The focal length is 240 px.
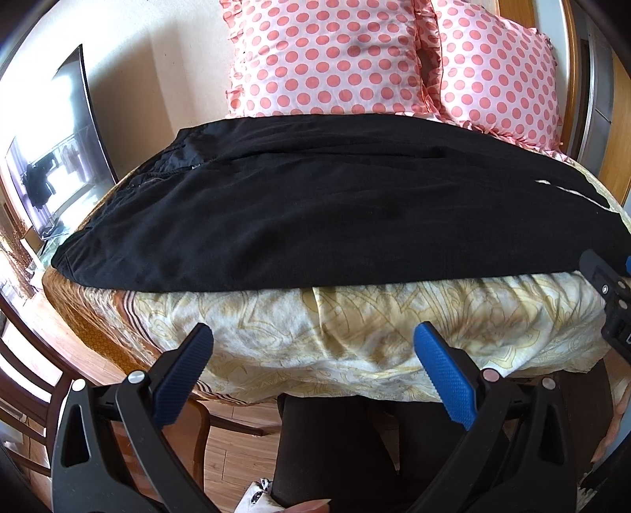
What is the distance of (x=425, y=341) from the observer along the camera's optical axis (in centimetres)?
9.8

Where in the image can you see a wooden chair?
[60, 398]

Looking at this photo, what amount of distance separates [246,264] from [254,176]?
141 mm

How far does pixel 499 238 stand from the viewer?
155 millimetres

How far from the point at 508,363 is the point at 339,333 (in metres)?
0.16

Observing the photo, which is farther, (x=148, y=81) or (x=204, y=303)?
(x=148, y=81)

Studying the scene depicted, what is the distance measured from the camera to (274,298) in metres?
0.14

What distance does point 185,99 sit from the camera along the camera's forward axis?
1.849 ft

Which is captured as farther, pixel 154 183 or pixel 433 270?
pixel 154 183

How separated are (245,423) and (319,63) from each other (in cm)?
116.3

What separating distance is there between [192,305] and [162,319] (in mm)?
31

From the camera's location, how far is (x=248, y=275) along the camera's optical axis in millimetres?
144

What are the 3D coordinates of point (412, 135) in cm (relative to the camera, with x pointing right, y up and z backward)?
(14.1, 17.8, -30.1)

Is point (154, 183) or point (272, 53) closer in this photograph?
point (154, 183)

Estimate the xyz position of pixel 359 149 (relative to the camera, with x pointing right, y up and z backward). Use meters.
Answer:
(0.056, 0.136, -0.280)

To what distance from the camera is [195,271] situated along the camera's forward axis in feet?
0.49

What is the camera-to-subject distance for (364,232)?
17.3cm

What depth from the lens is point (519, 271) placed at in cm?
13.1

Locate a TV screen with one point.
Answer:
(51,158)
